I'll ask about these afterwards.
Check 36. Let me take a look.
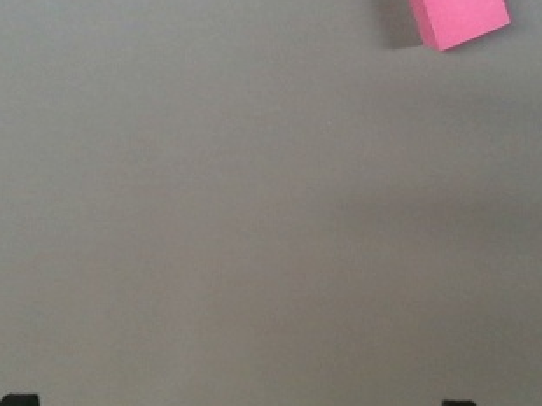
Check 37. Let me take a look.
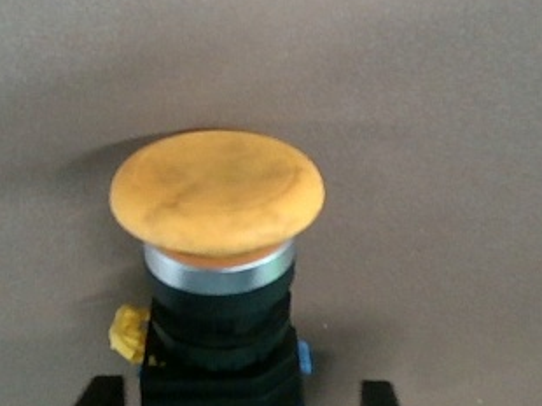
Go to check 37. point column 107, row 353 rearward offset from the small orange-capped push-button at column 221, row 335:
34 millimetres
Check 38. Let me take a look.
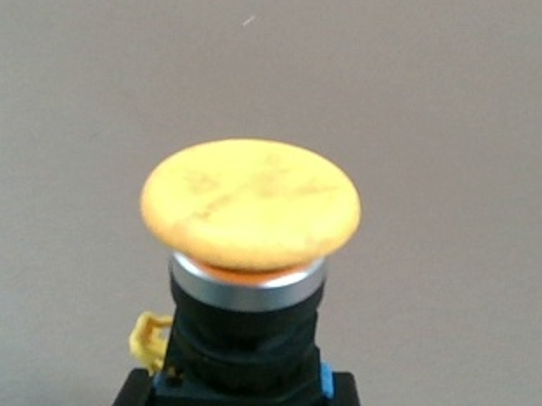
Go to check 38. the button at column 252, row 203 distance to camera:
117 millimetres
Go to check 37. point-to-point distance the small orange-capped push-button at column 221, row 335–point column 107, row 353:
46 millimetres
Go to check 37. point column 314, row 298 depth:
158 millimetres
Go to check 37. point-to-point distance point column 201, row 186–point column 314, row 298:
53 millimetres
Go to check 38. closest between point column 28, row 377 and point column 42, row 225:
Point column 28, row 377
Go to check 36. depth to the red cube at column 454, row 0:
521 millimetres
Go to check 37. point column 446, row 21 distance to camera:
130 millimetres
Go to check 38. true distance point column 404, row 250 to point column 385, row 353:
47 millimetres
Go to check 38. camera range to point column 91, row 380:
234 millimetres
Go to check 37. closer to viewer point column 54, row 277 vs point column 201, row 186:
Point column 201, row 186
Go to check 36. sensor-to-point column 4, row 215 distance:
642 millimetres
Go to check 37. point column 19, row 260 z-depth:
150 millimetres
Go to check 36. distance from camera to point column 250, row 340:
679 millimetres
